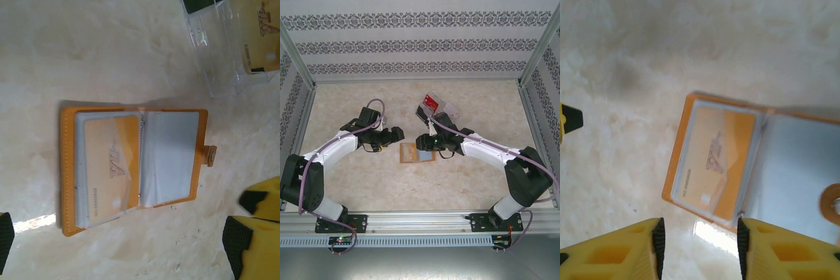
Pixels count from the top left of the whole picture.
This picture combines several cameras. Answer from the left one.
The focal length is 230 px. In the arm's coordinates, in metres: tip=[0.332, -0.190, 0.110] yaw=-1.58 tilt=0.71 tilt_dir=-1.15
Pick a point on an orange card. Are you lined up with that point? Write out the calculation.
Orange card: at (111, 169)
Spot straight below the gripper: (37, 170)
Offset right in the picture ≈ 0.058 m
Offset up in the picture ≈ -0.006 m
Picture right, in the arm's axes = (cos(yaw), sin(yaw)) = (cos(-1.58), sin(-1.58)) = (-0.009, -1.000)
Picture up, in the arm's axes = (-sin(yaw), cos(yaw)) = (1.000, -0.009)
Move = offset right · picture right + offset up · picture up = 0.058 · (-0.009, -1.000) + (-0.006) · (1.000, -0.009) = (-0.007, -0.058) m
Goal = tip + move = (0.332, -0.190) + (-0.007, -0.058) = (0.325, -0.248) m
Length of the move = √((-0.007)² + (-0.058)²) = 0.058 m
Lined up (within 0.02 m)? 0.058 ≥ 0.02, so no
